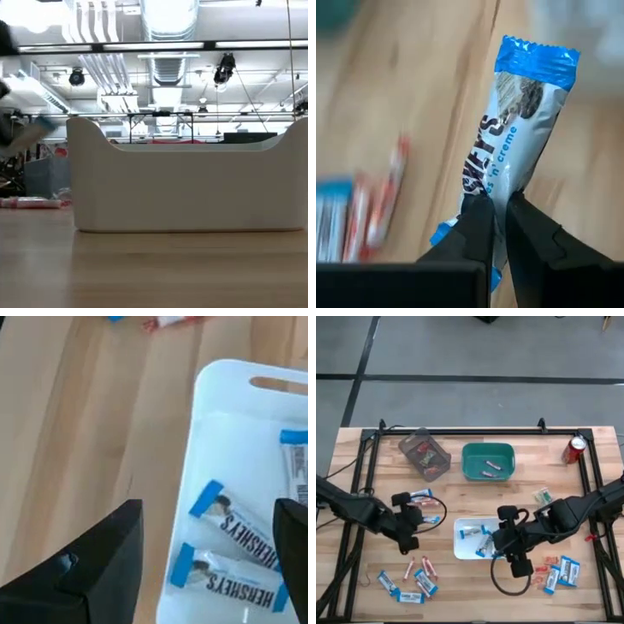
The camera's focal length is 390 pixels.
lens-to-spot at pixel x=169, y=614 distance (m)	0.276
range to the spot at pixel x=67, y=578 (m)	0.065
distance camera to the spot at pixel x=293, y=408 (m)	0.303
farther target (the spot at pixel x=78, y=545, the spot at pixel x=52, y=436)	spot at pixel x=52, y=436
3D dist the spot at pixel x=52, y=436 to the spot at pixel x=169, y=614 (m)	0.175
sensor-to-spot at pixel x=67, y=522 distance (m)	0.325
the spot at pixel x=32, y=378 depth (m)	0.352
